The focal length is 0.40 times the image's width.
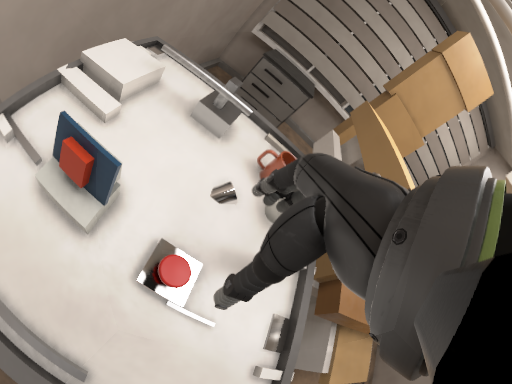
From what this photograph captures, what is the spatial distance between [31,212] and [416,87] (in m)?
1.54

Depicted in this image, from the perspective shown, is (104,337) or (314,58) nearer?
(104,337)

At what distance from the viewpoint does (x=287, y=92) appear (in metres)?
1.96

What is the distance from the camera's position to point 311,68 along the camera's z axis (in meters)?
2.26

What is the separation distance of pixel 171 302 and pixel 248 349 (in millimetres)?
194

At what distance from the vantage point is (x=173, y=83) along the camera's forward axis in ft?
1.80

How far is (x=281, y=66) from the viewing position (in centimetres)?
179.7

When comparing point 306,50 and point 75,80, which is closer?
point 75,80

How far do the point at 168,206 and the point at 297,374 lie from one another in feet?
5.82

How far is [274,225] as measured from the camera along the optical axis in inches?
3.41

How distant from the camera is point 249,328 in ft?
1.20

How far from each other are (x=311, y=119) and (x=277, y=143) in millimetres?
2435

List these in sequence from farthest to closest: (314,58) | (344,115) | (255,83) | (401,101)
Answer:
(344,115)
(314,58)
(255,83)
(401,101)

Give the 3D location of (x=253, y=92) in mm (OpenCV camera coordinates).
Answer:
(-27, -1091, 2057)

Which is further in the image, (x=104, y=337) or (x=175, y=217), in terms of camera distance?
(x=175, y=217)

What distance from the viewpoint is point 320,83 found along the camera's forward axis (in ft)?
7.94

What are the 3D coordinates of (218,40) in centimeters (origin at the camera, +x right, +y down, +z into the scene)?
(-45.3, -183.2, 196.5)

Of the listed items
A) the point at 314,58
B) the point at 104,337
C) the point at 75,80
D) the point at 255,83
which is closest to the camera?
the point at 104,337

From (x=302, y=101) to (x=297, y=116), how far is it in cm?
92.3

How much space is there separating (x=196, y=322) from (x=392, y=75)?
301.2cm

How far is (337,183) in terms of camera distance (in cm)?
7.4

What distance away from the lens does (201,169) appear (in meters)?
0.48

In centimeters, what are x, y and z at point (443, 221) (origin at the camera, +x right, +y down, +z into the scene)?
(3.6, 0.6, 2.7)
